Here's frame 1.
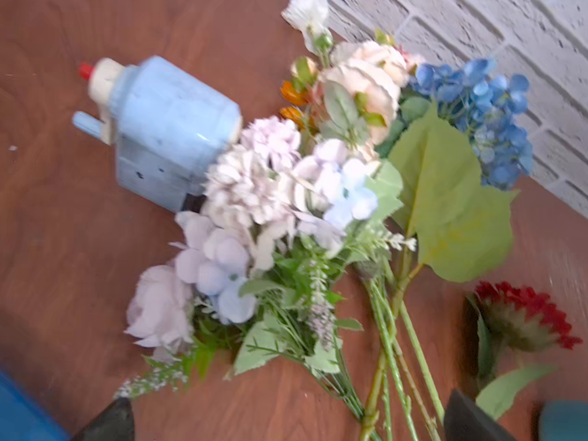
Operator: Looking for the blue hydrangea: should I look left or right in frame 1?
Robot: right
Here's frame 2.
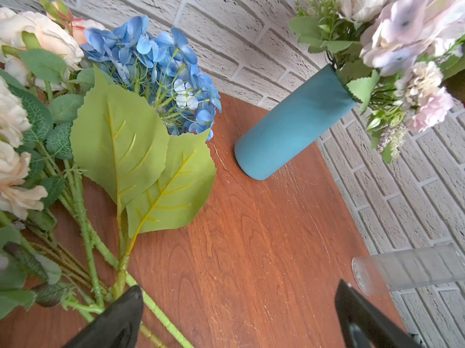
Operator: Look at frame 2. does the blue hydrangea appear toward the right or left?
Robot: left
